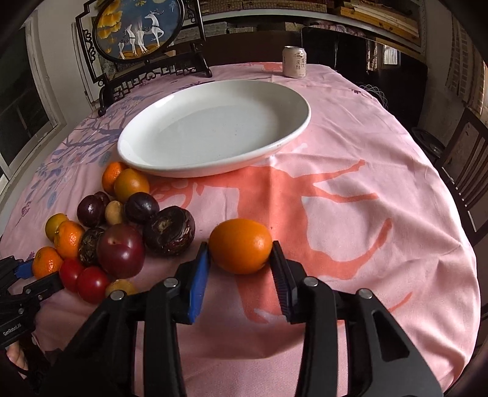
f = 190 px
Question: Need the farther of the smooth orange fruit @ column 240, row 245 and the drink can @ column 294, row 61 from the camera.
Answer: the drink can

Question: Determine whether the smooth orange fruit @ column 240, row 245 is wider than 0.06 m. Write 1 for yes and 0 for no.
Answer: 0

